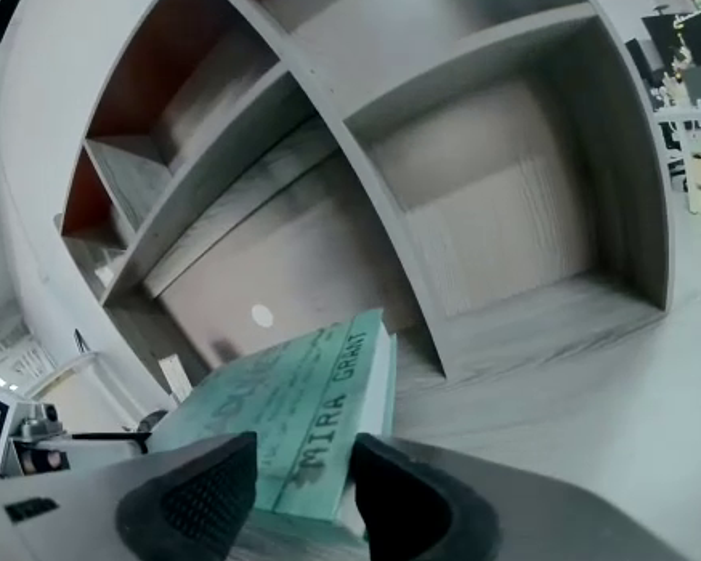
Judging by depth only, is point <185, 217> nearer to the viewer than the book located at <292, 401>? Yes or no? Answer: No.
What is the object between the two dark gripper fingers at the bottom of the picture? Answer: It is a book.
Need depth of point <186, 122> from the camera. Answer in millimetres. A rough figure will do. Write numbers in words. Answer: Three hundred twenty-three millimetres.
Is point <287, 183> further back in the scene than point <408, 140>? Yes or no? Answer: Yes.
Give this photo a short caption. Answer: Gripper holding a book by a shelf
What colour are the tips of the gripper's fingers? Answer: The gripper's fingertips are black.
